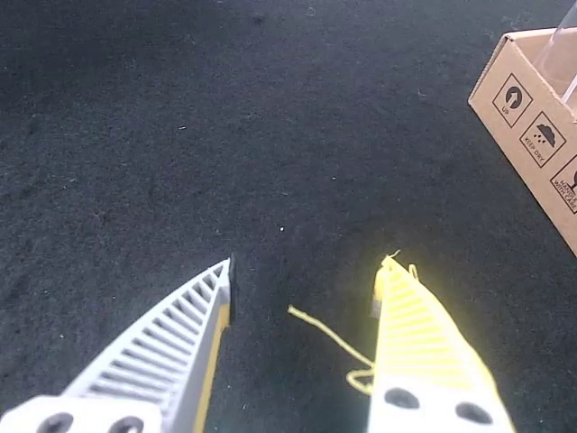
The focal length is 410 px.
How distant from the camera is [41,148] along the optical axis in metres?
0.256

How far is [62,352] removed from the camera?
185 millimetres

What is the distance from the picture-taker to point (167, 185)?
0.800 ft

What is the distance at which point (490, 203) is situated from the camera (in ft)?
0.813

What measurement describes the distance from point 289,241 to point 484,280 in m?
0.105

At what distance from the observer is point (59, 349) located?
0.610 ft

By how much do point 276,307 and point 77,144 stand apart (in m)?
0.165

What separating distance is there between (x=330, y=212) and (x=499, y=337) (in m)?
0.105

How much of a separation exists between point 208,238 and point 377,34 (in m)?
0.244

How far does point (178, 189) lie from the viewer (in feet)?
0.794

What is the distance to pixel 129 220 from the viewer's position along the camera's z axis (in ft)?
0.748

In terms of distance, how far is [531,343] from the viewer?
19.8 centimetres

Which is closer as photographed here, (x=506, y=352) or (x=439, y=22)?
(x=506, y=352)

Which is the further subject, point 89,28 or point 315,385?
point 89,28

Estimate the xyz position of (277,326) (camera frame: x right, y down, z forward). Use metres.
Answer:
(0.000, 0.054, 0.197)

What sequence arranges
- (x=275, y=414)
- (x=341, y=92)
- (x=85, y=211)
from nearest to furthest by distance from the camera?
1. (x=275, y=414)
2. (x=85, y=211)
3. (x=341, y=92)

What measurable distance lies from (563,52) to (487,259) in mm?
132

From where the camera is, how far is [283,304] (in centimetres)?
20.3

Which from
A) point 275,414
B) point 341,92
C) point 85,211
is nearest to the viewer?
point 275,414

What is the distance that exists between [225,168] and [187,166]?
2.4 centimetres

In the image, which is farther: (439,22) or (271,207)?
(439,22)

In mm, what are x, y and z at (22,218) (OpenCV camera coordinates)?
(-139, 3, 225)

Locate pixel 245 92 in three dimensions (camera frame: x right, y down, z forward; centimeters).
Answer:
(-2.3, -8.8, 29.8)
